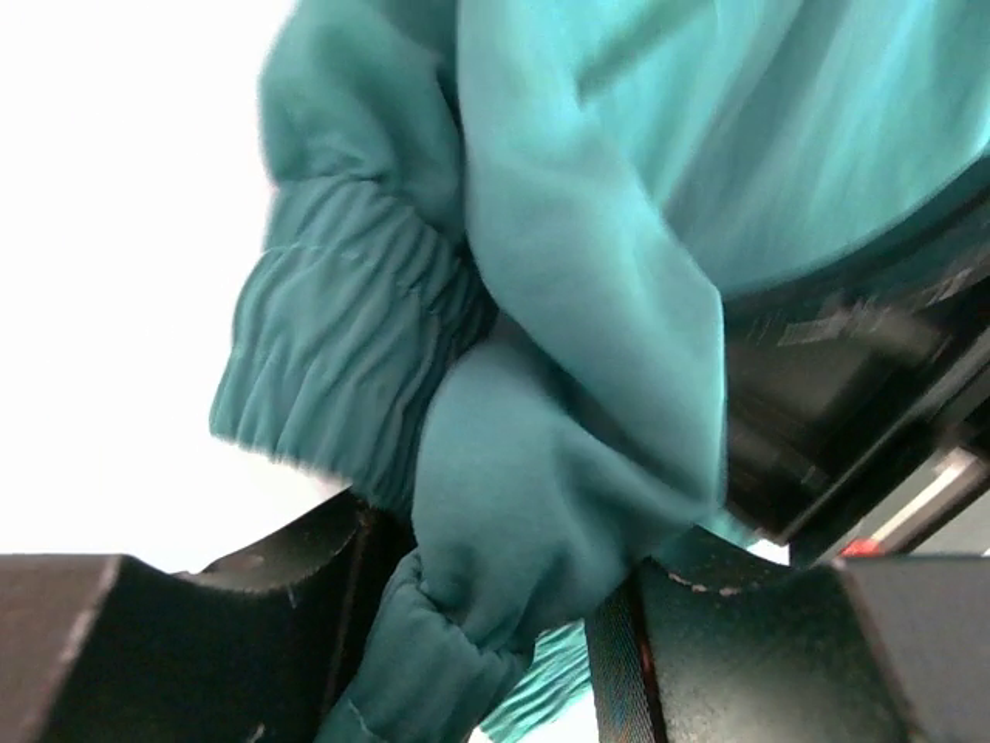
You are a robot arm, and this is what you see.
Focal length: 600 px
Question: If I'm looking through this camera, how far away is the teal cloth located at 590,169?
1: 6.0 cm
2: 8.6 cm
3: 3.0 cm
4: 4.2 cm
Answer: 2: 8.6 cm

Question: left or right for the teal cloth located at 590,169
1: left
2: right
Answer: 2: right

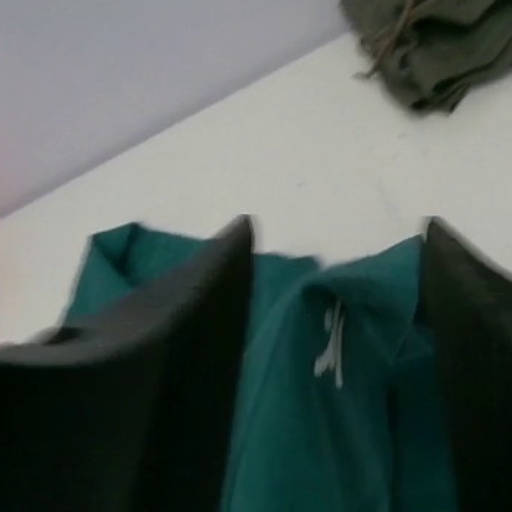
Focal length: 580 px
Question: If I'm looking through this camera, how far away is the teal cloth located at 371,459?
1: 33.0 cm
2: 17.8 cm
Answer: 1: 33.0 cm

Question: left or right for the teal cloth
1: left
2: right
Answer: 2: right

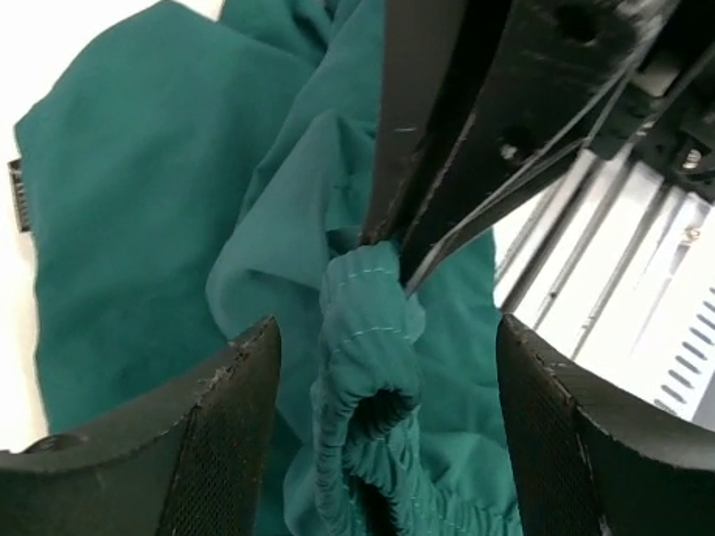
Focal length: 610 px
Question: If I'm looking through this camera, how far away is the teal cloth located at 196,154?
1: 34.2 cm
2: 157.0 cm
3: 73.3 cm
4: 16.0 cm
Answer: 1: 34.2 cm

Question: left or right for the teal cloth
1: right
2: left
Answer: 2: left

